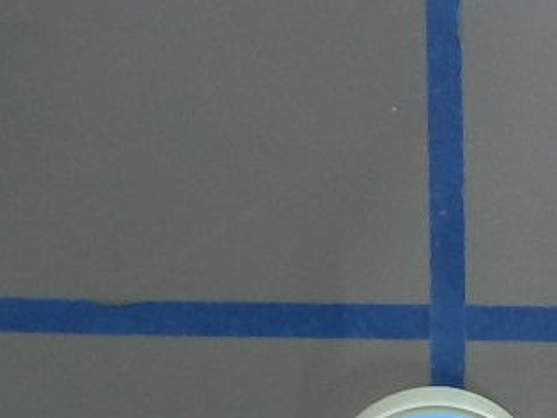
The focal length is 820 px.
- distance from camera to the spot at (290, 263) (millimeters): 236
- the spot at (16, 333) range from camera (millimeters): 250
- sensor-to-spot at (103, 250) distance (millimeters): 244
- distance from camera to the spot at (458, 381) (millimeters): 231
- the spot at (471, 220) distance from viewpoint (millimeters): 227
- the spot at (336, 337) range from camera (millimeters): 235
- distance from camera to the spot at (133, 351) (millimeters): 245
